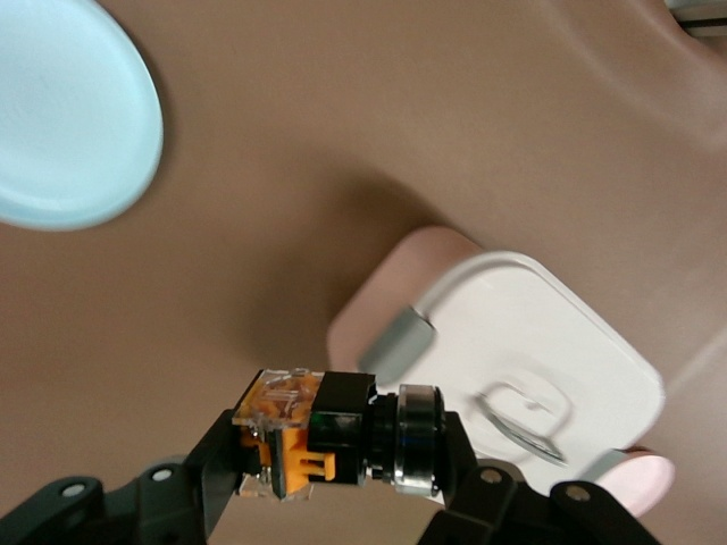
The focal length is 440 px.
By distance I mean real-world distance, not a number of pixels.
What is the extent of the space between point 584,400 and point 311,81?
1.268 feet

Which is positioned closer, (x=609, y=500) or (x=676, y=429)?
(x=609, y=500)

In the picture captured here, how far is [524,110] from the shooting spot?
43.9 cm

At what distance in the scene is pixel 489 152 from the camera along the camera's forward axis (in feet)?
1.476

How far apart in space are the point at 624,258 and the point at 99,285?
599 mm

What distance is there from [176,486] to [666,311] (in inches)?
27.44

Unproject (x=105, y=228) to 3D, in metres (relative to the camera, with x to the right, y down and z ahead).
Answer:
(-0.235, -0.044, 0.392)

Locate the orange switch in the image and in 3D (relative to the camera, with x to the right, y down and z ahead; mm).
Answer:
(328, 438), at (-12, 49, 133)

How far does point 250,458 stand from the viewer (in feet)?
0.448

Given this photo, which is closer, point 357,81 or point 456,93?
point 357,81

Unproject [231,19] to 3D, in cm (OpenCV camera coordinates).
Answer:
(-10.8, -20.5, 34.7)

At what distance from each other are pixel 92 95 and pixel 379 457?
0.361 m

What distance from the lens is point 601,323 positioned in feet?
1.259

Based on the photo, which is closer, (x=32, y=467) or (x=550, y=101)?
(x=550, y=101)

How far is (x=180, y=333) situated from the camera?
1.489ft

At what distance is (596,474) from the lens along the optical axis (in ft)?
1.547

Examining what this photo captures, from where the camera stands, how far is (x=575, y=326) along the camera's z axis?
0.372 metres

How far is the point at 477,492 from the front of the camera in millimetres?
106
